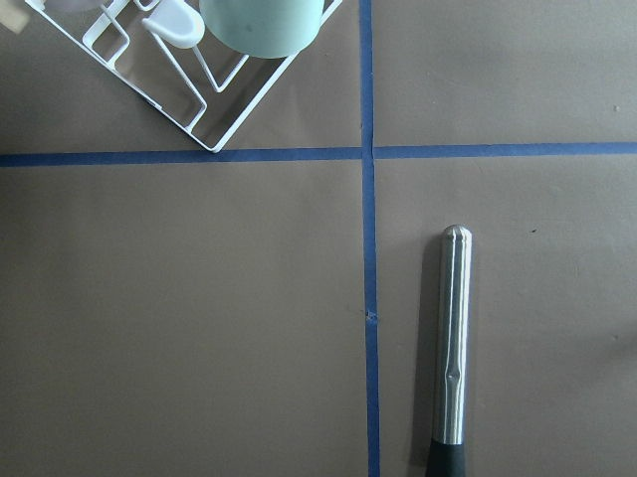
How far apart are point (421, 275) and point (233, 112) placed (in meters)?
0.200

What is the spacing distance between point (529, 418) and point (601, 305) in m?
0.113

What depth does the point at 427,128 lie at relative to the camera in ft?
1.228

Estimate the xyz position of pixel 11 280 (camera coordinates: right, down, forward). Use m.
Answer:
(-0.245, 0.031, 0.367)

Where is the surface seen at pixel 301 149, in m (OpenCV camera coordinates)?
(-0.014, -0.074, 0.371)

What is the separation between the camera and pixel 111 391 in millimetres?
374

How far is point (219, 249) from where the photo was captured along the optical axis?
372 millimetres

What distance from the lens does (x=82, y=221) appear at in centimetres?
36.7

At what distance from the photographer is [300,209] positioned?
1.225ft

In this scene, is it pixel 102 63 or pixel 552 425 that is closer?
pixel 102 63

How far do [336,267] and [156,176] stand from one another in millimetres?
161

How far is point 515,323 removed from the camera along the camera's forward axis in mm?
384

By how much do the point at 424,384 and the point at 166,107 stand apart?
30.5cm

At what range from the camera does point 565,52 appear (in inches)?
14.77

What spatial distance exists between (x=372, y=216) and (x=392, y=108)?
8.8 cm

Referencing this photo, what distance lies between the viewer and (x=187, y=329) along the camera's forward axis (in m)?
0.374

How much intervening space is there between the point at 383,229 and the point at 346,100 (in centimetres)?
10.7

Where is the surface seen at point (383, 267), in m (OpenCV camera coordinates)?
(0.053, 0.022, 0.378)

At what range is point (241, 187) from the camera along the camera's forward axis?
1.217ft
